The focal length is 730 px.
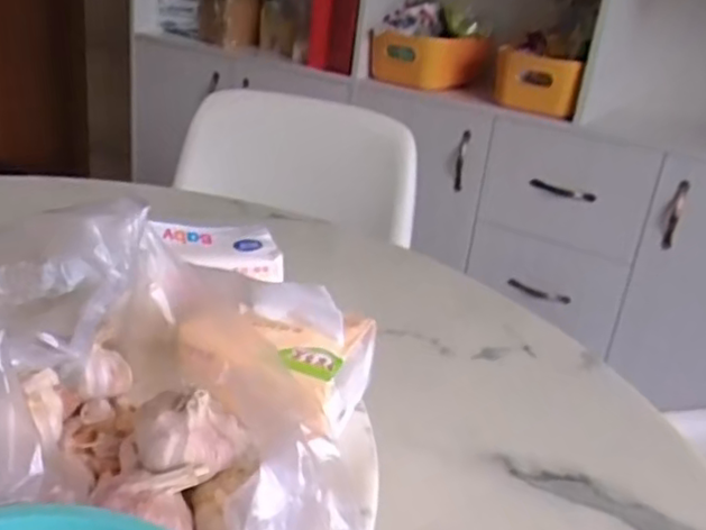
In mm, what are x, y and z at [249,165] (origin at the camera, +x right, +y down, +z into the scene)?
(-195, -188, 1379)

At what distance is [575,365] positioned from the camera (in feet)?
2.505

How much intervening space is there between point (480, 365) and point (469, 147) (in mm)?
1055

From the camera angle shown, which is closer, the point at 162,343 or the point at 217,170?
the point at 162,343

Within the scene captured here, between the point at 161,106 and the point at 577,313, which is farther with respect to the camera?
the point at 161,106

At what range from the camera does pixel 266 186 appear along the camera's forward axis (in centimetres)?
138.1

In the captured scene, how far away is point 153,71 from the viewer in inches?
84.75

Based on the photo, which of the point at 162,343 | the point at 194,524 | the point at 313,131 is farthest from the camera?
the point at 313,131

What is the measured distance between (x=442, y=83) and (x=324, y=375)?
1337 mm

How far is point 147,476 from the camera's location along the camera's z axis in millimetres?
406

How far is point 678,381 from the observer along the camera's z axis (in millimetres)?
1611

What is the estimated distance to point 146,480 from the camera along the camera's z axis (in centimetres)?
39.9

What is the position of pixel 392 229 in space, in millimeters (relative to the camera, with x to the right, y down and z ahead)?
(71, -64, 1340)

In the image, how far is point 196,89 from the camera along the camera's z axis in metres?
2.095

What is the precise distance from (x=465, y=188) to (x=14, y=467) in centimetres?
150.4

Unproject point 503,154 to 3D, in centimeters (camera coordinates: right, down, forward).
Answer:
(34.0, -25.0, 167.8)

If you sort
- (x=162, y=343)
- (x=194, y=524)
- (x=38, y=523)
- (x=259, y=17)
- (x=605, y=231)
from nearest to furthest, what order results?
(x=38, y=523) → (x=194, y=524) → (x=162, y=343) → (x=605, y=231) → (x=259, y=17)

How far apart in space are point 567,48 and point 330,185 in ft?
2.344

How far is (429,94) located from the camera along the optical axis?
172.0 centimetres

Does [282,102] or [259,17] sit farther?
[259,17]

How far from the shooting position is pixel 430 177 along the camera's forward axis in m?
1.803

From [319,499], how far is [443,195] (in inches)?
57.13

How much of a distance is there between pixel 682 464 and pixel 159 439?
1.493 feet
